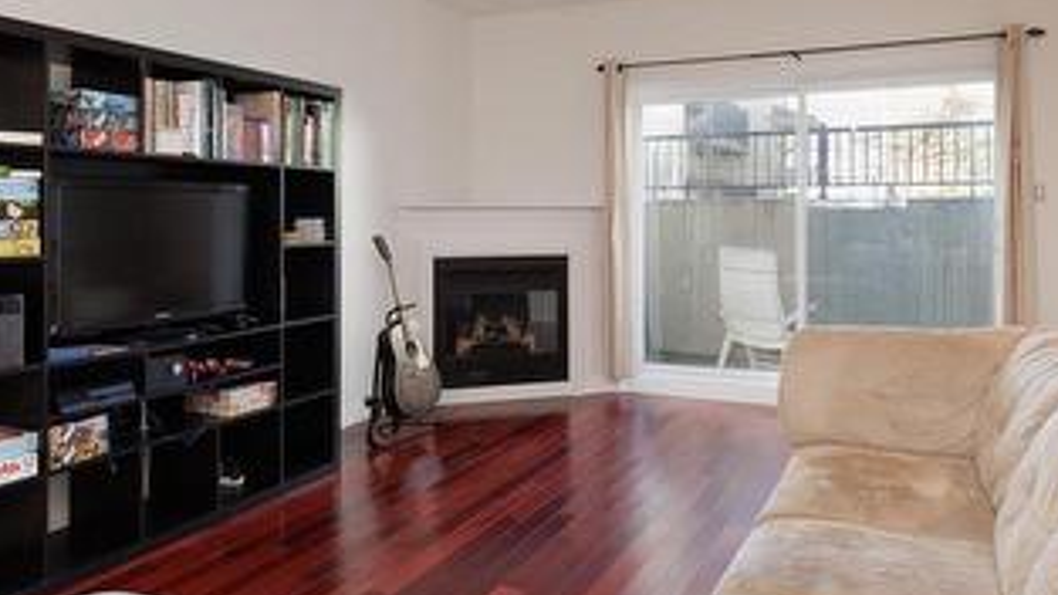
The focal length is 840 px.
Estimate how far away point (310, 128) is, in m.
3.855
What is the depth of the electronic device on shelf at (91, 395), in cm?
291.6
